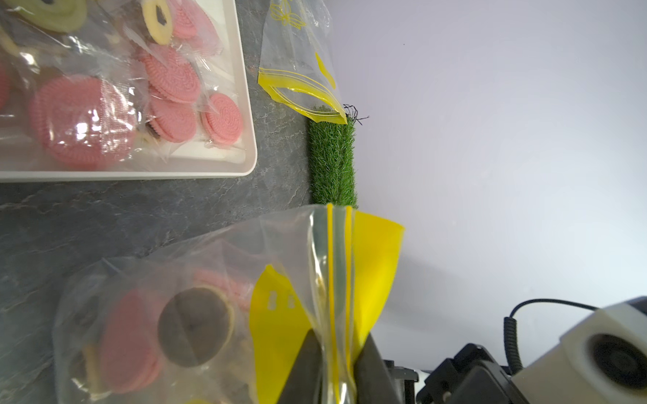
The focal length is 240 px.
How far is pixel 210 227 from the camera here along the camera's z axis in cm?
23.9

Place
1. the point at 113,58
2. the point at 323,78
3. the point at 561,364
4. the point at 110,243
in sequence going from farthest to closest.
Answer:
1. the point at 323,78
2. the point at 110,243
3. the point at 113,58
4. the point at 561,364

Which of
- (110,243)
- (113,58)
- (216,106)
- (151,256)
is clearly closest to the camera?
(113,58)

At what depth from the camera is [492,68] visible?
0.534 m

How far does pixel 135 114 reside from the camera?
0.155m

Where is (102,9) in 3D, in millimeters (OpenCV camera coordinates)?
(-115, -94, 133)

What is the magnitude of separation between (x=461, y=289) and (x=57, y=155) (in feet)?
2.381

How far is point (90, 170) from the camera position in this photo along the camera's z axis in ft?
0.468

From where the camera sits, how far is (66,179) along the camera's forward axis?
13.7 centimetres

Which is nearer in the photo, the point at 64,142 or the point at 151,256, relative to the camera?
the point at 64,142

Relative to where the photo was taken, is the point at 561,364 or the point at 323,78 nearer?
the point at 561,364

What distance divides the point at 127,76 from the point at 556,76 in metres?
0.719

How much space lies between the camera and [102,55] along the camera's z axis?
0.134 meters

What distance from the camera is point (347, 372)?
0.071 meters

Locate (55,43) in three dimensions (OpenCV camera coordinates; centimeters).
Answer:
(-12.5, -6.9, 11.9)

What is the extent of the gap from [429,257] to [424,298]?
0.108 m

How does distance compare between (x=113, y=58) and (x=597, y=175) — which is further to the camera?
(x=597, y=175)

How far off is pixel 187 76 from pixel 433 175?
55.8cm

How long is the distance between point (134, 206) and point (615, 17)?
32.38 inches

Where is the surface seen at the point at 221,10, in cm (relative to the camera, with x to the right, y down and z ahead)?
(-10.8, -19.2, 26.7)

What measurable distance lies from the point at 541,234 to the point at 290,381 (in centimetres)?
69.2

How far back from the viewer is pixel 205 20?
0.223 m

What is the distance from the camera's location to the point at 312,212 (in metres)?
0.093
